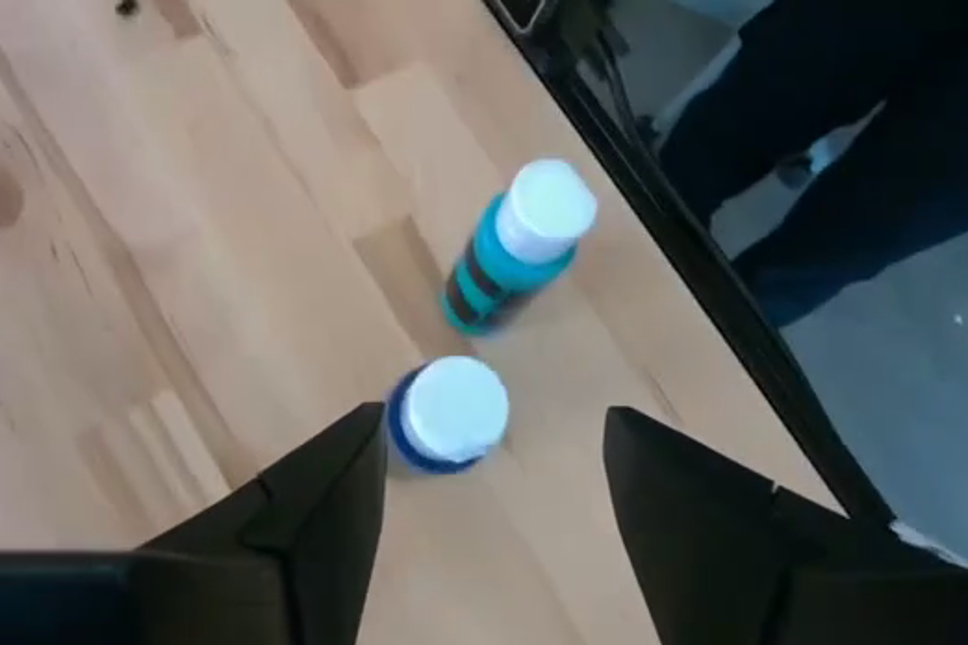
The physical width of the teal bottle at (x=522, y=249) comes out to 0.031m.
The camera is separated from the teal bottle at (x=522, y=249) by 0.191m.
